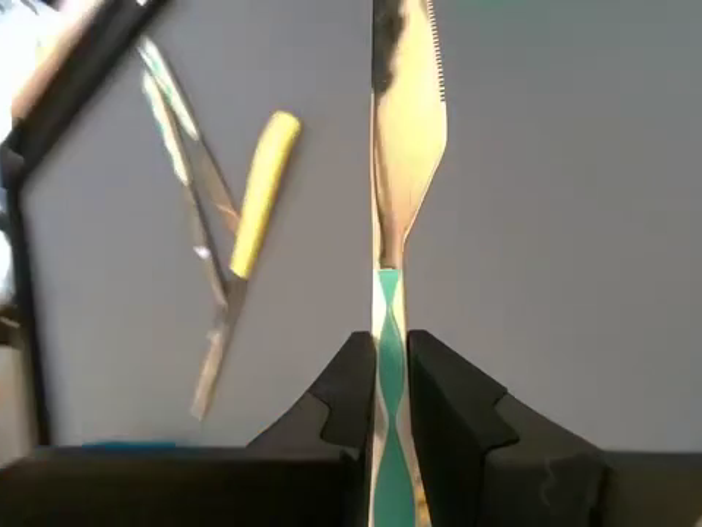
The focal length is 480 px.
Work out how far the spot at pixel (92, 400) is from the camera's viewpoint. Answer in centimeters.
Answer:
Approx. 41.0 centimeters.
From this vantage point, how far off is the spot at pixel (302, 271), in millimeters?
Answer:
Approx. 297 millimeters.
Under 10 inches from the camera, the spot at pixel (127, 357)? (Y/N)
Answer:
N.
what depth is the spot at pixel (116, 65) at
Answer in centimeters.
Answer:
Approx. 45.9 centimeters.
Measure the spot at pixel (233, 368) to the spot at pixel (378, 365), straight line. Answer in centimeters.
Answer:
Approx. 23.8 centimeters.
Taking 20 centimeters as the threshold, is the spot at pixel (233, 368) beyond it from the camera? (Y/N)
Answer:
Y.
